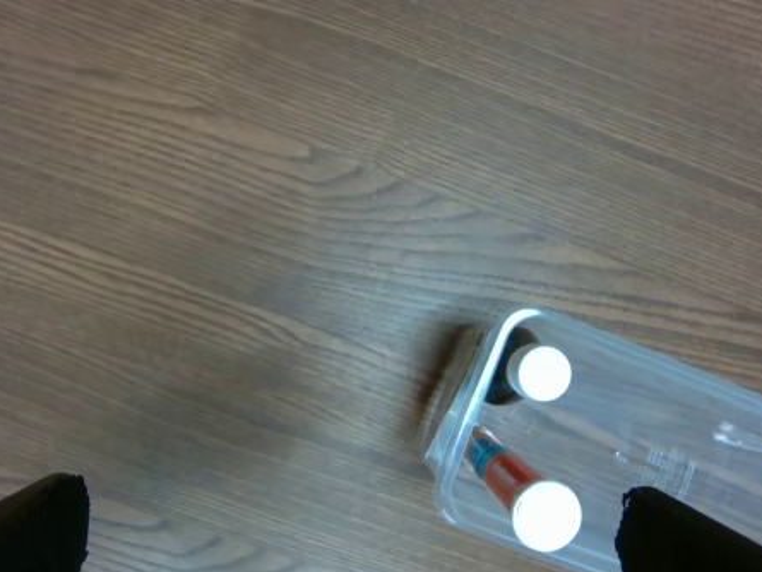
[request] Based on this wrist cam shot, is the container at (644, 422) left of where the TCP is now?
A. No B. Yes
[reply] A
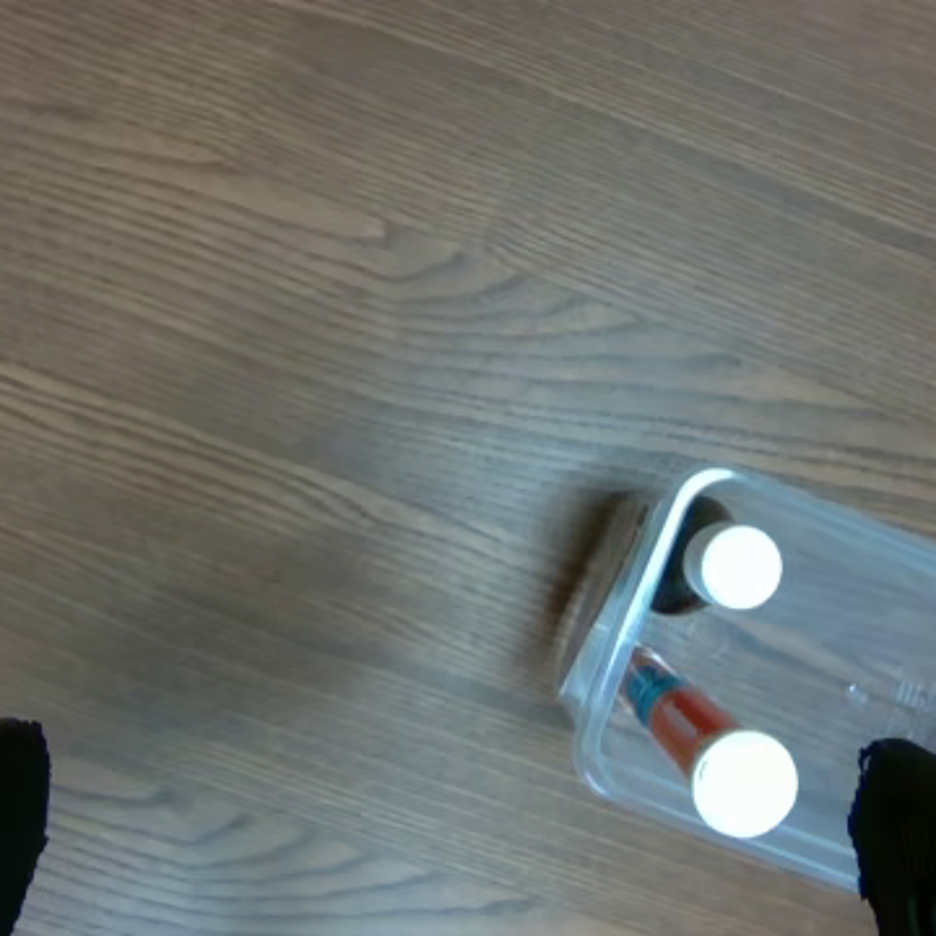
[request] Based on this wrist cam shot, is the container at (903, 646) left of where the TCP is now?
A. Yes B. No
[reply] B
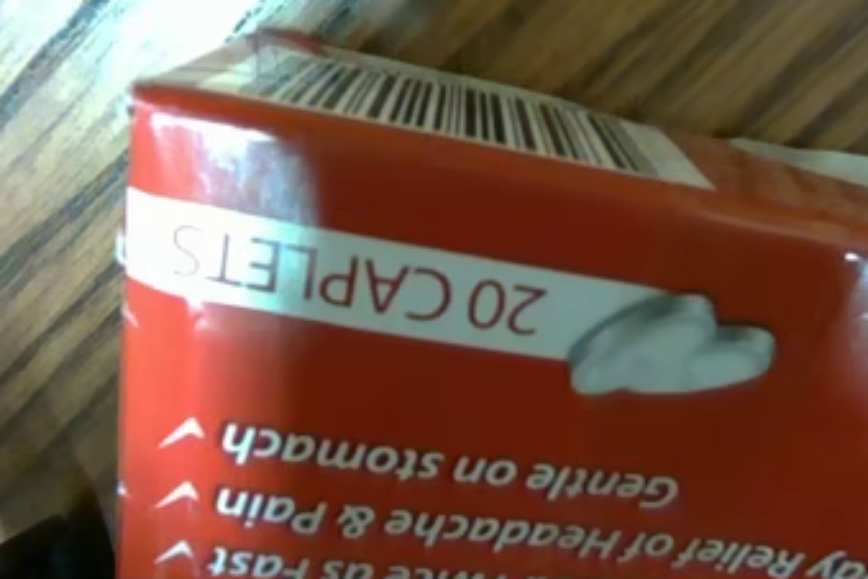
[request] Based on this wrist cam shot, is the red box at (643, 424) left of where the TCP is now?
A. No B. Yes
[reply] A
